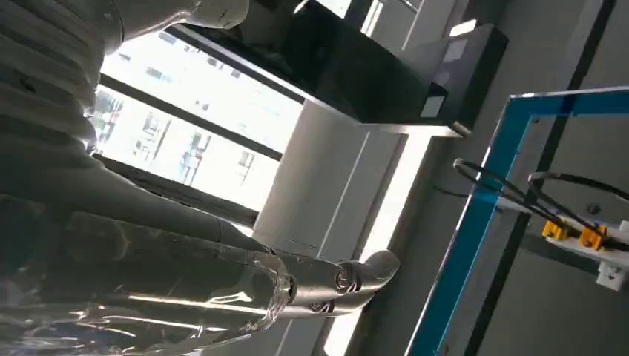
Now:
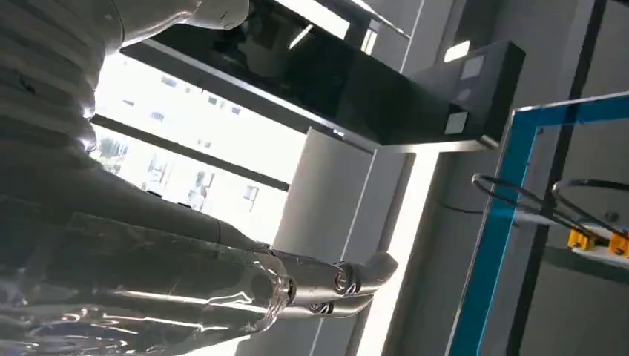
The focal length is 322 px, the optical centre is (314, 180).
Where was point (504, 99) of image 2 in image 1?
[480, 86]
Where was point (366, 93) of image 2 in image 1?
[351, 68]
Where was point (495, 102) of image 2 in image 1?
[470, 89]
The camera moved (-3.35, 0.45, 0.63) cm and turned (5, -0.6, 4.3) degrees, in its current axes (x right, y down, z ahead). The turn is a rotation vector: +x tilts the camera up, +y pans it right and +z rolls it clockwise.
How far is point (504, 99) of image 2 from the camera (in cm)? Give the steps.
In image 1: (480, 86)
Lens distortion: small
Corrected for the turn = (480, 86) rotated by (-5, 0.6, -4.3) degrees = (474, 103)
Shift in x = 474 - 504 = -30 px
Pixels from centre = 474 - 314 = 160 px
Depth = (focal length * move right - pixels from centre * move ahead) / shift = (322 * (-3.35) - 160 * 0.63) / (-30) = (-1078.7 - 100.8) / (-30) = -1179.5 / (-30) = 39.3 cm
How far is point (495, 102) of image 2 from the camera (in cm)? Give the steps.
In image 1: (470, 89)
Lens distortion: small
Corrected for the turn = (470, 89) rotated by (-5, 0.6, -4.3) degrees = (465, 107)
Shift in x = 465 - 495 = -30 px
Pixels from centre = 465 - 314 = 151 px
Depth = (focal length * move right - pixels from centre * move ahead) / shift = (322 * (-3.35) - 151 * 0.63) / (-30) = (-1078.7 - 95.13) / (-30) = -1173.83 / (-30) = 39.1 cm
